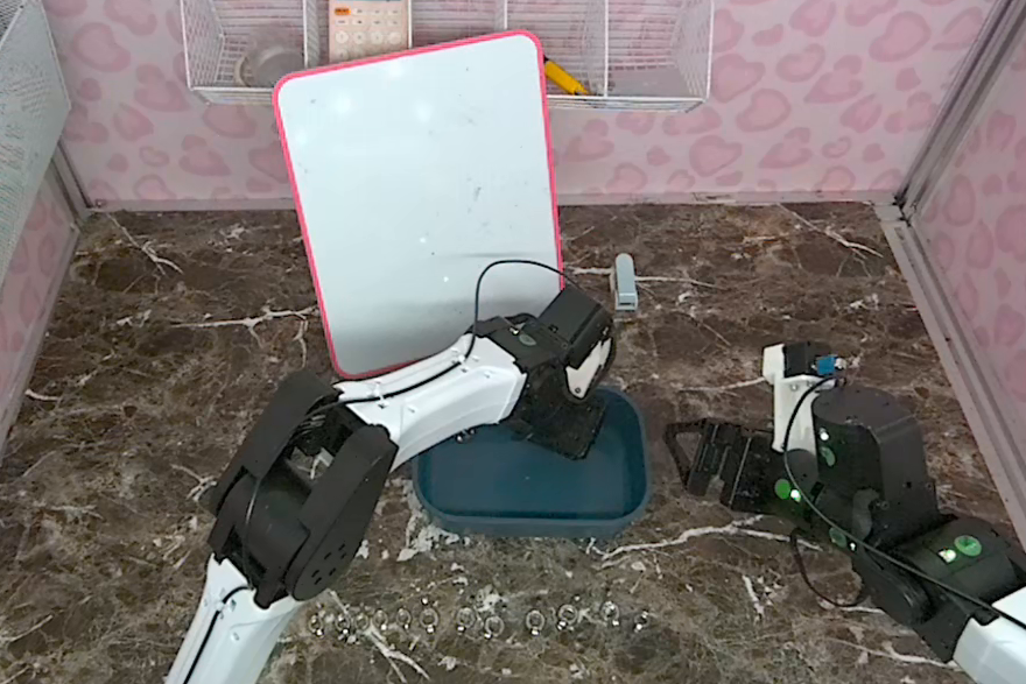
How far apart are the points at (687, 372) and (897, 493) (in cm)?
46.4
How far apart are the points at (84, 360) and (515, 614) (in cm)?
60.0
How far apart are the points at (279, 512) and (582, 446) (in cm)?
38.8
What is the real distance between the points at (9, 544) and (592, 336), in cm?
64.9
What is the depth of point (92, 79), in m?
1.122
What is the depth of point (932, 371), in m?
1.050
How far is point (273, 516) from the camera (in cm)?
57.2
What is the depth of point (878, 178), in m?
1.250
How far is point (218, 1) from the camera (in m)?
1.001
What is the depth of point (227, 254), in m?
1.183
